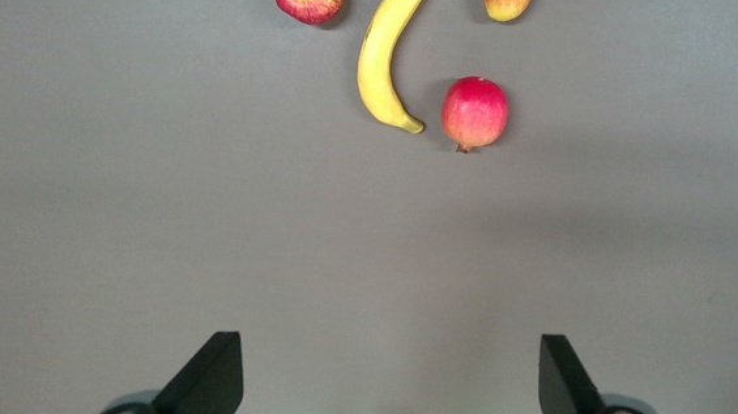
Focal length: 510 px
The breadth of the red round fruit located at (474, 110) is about 3 inches.
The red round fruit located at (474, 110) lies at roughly 22 inches from the camera.
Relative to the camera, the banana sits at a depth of 22 inches.
